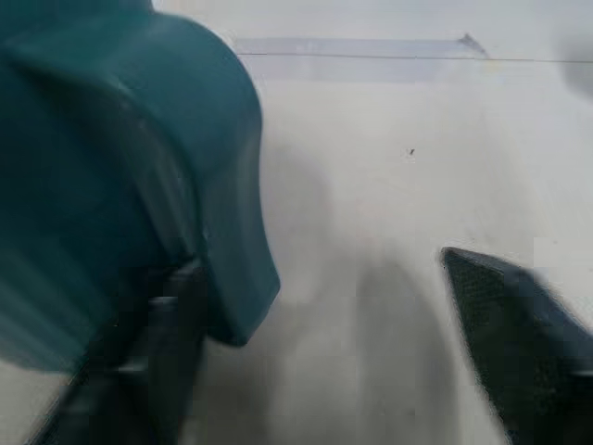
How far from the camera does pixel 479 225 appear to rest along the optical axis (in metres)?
0.127

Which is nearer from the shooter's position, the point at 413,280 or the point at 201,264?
the point at 201,264

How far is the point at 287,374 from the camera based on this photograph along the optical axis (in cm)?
9.4

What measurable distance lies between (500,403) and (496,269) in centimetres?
2.7

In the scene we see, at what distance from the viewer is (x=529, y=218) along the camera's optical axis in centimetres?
13.0

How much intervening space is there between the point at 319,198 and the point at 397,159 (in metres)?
0.039

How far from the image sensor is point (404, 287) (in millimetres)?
110

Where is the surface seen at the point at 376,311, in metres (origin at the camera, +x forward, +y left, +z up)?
(0.105, -0.025, -0.026)

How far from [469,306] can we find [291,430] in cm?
5.2

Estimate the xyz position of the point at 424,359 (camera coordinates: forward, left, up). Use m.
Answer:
(0.097, -0.035, -0.036)

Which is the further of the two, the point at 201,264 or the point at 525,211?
the point at 525,211

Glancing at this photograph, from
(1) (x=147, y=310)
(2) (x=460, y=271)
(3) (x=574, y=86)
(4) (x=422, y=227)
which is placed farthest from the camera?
(3) (x=574, y=86)

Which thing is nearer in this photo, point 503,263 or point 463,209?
point 503,263

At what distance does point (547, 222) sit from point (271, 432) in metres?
0.116

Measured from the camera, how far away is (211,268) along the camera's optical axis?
74 millimetres

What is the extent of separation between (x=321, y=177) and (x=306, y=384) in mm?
74

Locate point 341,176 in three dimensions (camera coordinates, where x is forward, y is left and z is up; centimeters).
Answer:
(13.9, -1.9, 1.7)

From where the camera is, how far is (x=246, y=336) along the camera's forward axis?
0.303 feet

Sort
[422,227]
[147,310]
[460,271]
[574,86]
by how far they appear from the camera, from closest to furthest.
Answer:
1. [147,310]
2. [460,271]
3. [422,227]
4. [574,86]

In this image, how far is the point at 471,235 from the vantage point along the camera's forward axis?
125mm

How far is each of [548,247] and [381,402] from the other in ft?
0.267

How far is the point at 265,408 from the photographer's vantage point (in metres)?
0.089

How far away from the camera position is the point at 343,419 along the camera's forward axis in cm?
8.8
